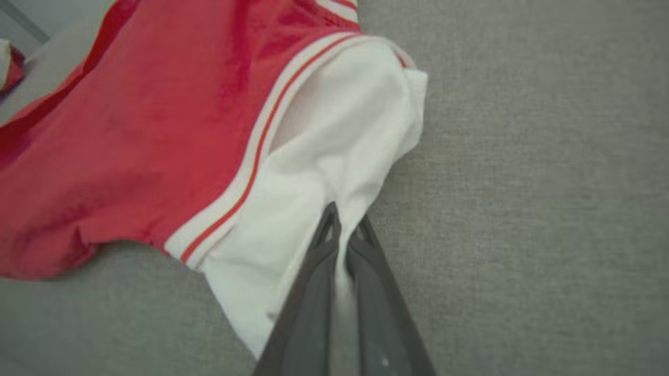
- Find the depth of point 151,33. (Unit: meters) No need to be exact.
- around 0.15 meters
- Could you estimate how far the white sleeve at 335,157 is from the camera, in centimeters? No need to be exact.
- around 10 centimeters
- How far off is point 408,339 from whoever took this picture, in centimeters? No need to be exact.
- around 5 centimeters
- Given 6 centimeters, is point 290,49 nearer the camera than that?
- no
